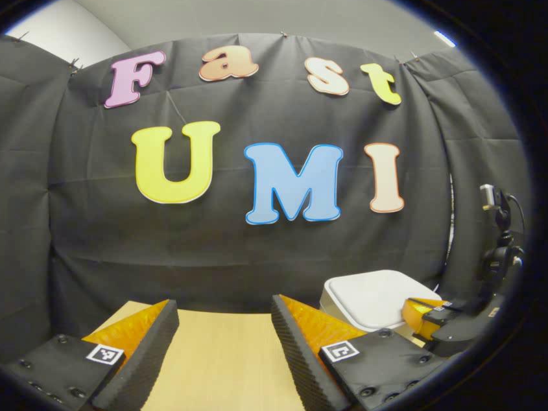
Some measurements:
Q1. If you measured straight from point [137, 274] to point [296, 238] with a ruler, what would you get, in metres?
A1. 0.690

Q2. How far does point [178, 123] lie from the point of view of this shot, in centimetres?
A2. 74.1

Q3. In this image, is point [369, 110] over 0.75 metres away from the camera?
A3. yes

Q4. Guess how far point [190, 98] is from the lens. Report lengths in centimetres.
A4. 75.4

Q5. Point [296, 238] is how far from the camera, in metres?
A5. 0.831

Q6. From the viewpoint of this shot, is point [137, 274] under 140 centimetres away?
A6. yes

